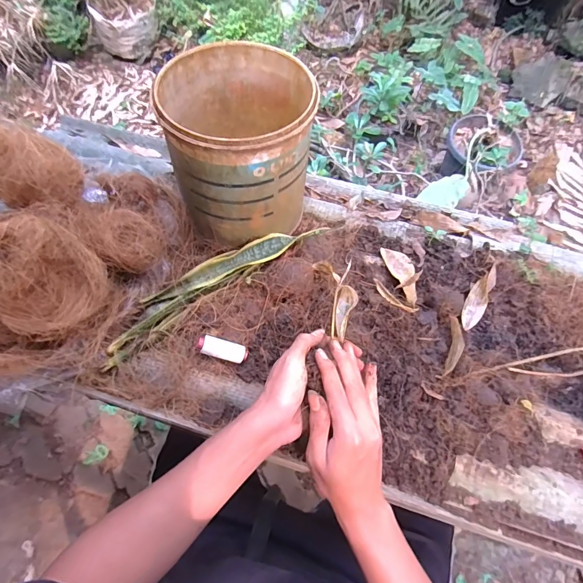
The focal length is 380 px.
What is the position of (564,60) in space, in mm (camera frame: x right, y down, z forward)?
(1535, -1300, 2191)

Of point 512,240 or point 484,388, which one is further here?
point 512,240

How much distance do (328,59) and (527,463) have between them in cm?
230.1

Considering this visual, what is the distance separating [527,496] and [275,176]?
0.436 m

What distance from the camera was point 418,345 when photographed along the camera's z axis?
0.482 m

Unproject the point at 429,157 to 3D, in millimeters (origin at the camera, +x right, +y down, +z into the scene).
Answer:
(731, -716, 2060)

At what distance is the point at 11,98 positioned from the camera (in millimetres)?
2033

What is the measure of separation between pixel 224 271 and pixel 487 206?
182.4 cm

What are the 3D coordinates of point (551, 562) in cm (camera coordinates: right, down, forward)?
(64.6, 67.5, 96.7)

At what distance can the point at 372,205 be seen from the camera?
61.0 centimetres

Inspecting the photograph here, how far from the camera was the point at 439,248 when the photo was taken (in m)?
0.566

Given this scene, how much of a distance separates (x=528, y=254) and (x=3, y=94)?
8.552ft

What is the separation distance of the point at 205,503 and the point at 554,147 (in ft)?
7.918

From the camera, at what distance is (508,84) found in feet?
7.208

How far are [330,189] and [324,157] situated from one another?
1263mm

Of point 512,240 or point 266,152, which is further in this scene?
point 512,240

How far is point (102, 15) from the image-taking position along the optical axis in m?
2.054

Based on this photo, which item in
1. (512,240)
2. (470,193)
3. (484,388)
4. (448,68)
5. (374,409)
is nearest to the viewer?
(374,409)

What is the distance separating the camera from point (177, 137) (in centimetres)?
39.3

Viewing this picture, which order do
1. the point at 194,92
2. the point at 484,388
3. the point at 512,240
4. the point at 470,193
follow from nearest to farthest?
1. the point at 484,388
2. the point at 194,92
3. the point at 512,240
4. the point at 470,193

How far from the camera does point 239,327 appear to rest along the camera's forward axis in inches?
18.29

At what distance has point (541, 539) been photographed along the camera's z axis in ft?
1.353
